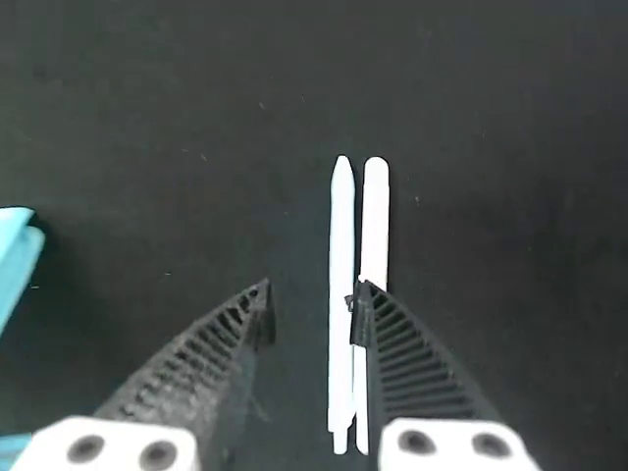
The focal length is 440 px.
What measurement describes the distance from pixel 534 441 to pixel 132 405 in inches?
7.47

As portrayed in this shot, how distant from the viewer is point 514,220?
219mm

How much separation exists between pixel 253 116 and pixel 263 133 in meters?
0.012

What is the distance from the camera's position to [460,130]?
0.755 feet

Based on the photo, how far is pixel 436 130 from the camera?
232 mm

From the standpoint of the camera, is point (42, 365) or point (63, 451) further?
point (42, 365)

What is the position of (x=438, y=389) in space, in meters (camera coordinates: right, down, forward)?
(0.026, 0.032, 0.090)

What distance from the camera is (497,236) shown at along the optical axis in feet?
0.716

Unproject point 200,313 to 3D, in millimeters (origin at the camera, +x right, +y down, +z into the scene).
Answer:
(-56, 44, 230)

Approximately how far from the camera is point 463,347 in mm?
211

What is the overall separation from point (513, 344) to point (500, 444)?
14.8cm

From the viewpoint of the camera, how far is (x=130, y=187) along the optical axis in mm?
248

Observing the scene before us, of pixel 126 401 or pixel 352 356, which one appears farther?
pixel 352 356

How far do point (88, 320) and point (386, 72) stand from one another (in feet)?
0.680

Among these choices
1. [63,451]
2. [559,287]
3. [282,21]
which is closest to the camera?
[63,451]

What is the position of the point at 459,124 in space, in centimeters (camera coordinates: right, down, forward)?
(7.8, -5.4, 23.1)

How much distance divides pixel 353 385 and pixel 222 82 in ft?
0.581

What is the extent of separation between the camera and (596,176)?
217mm

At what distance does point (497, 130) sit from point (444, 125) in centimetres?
2.7

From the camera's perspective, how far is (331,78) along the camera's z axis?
0.803ft

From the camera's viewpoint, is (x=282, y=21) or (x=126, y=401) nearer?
(x=126, y=401)

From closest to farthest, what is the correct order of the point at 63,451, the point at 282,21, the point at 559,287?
the point at 63,451 → the point at 559,287 → the point at 282,21

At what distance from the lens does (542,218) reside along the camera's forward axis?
0.217 metres
